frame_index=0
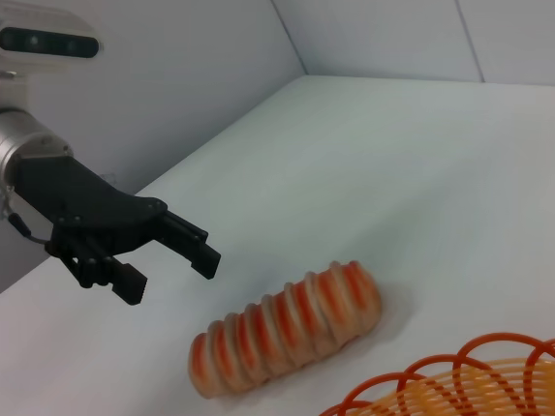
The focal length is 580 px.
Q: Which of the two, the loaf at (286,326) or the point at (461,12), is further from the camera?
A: Farther: the point at (461,12)
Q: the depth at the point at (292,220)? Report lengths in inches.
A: Estimated at 23.2in.
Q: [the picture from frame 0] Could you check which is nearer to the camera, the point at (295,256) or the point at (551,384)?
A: The point at (551,384) is closest.
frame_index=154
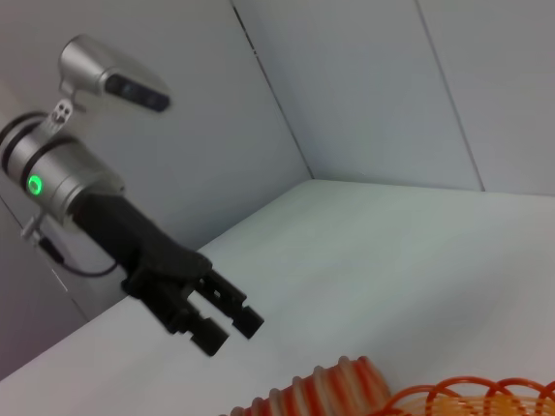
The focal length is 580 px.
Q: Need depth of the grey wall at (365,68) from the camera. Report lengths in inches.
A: About 28.1in.
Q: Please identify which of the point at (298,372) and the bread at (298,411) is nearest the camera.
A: The bread at (298,411), by the look of it.
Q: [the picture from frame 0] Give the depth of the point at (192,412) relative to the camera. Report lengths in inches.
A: The depth is 16.9in.
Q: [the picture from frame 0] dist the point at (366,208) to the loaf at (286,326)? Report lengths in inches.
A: ~6.9in
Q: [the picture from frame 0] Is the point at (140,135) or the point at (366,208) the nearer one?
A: The point at (366,208) sits closer.
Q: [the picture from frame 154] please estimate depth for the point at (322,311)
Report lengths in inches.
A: Maybe 22.7in.
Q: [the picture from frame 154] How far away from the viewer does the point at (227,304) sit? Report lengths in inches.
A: Roughly 17.6in from the viewpoint.
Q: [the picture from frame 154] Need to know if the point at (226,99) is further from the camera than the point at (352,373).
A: Yes.
